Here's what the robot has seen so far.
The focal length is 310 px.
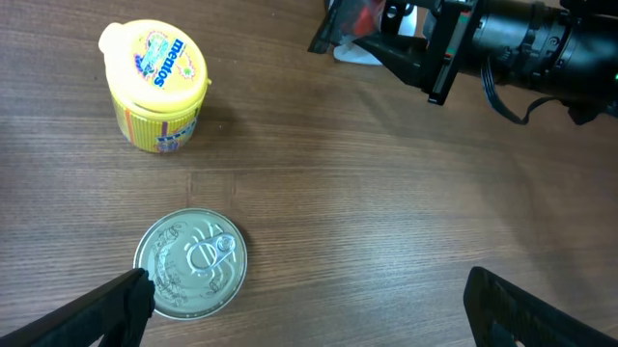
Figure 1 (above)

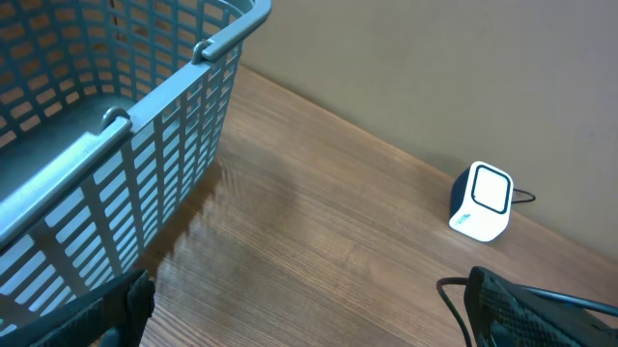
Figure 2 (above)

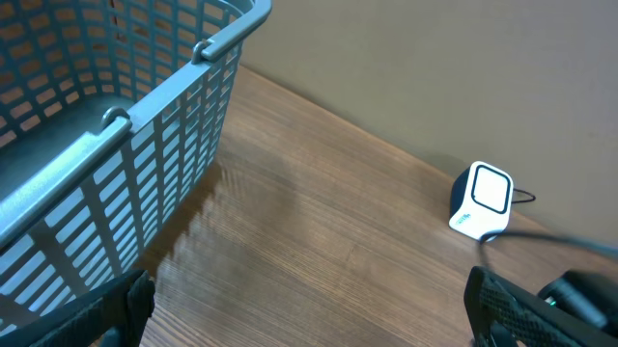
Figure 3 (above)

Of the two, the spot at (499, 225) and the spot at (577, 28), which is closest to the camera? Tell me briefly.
Going with the spot at (577, 28).
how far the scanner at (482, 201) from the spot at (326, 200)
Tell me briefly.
Just about 28.1 cm.
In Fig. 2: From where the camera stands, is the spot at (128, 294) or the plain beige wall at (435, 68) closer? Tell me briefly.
The spot at (128, 294) is nearer the lens.
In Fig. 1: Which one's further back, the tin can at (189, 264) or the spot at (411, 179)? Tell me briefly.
The farther one is the spot at (411, 179).
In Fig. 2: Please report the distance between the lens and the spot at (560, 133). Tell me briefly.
It's about 55.4 cm away.
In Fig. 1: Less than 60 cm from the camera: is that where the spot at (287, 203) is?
Yes.
